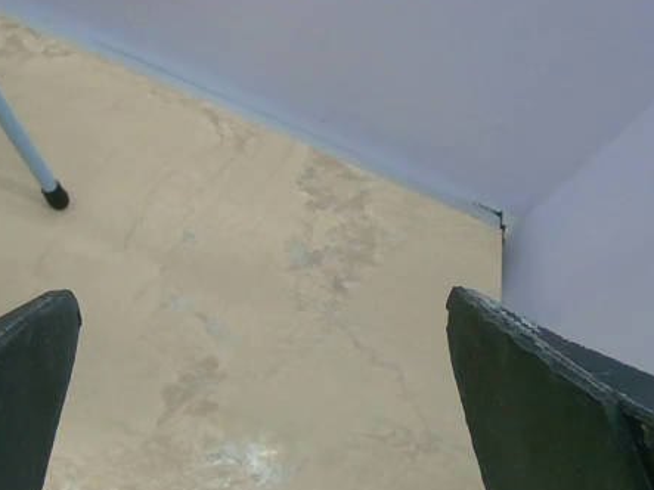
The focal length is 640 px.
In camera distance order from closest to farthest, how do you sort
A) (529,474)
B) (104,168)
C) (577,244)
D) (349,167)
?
(529,474), (104,168), (577,244), (349,167)

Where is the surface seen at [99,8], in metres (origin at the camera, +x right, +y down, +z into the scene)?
(-0.252, -0.262, 0.680)

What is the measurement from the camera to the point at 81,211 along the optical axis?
573mm

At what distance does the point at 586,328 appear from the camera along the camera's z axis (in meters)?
0.616

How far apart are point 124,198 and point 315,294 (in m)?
0.205

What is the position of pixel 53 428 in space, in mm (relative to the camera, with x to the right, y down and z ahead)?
(-56, 38, 128)

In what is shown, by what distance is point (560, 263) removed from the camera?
0.698 m

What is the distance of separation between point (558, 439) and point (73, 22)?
2.372 feet

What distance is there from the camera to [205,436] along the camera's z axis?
1.679 ft

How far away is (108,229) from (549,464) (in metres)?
0.530

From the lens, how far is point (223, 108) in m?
0.710

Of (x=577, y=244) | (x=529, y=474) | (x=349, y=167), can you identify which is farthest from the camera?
(x=349, y=167)

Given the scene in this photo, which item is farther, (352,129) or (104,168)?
(352,129)

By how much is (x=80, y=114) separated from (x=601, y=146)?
21.74 inches

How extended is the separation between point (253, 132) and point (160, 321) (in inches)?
10.18

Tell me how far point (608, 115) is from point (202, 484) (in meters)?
0.535

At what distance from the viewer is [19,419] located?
10.8cm

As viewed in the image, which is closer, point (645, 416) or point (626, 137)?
point (645, 416)

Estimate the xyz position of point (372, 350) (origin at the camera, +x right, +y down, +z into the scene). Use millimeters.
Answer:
(42, 100, 619)

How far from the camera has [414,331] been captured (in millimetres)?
651

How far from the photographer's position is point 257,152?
0.695m

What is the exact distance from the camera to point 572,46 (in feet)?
2.075

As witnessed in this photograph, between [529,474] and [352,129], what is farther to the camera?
[352,129]
